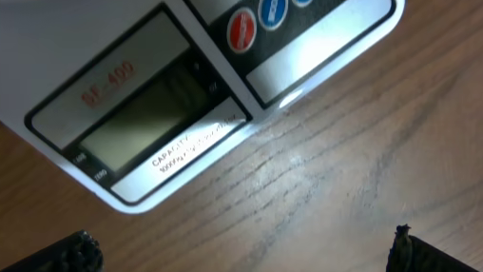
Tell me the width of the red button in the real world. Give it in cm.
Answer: approx. 1.0 cm
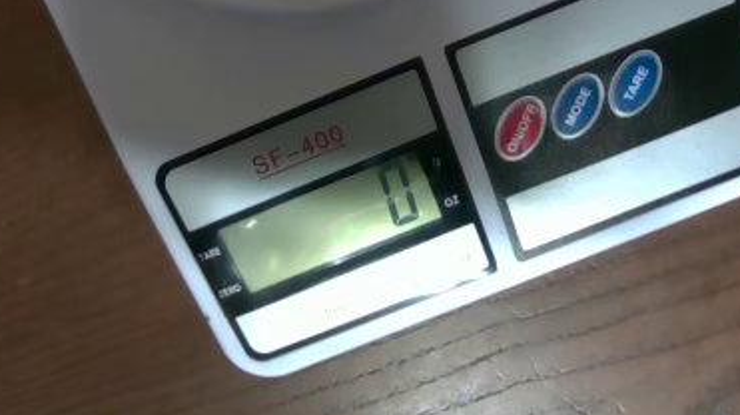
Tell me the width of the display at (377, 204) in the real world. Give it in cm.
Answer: approx. 1.8 cm
